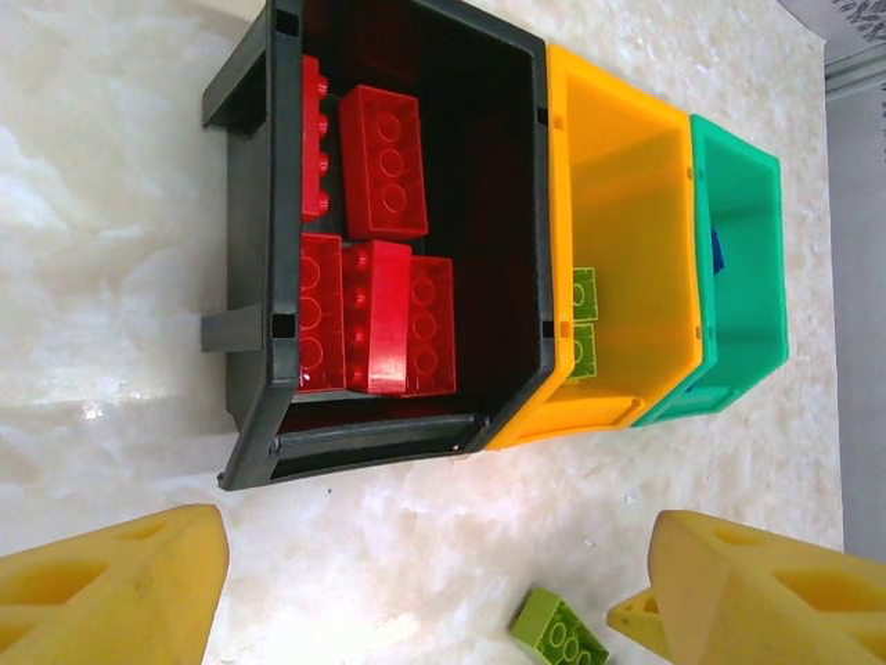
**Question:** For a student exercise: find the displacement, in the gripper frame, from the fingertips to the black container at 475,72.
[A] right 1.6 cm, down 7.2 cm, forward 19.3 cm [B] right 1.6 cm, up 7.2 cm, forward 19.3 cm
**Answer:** [B]

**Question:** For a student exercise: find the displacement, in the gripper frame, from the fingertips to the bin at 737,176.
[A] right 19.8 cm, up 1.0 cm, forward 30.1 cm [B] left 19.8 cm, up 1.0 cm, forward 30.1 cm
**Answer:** [A]

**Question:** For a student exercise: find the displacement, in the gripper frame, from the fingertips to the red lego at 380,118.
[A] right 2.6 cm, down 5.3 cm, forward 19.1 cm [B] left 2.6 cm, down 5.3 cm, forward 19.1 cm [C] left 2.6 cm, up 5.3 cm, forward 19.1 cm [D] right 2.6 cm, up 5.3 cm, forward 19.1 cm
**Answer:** [C]

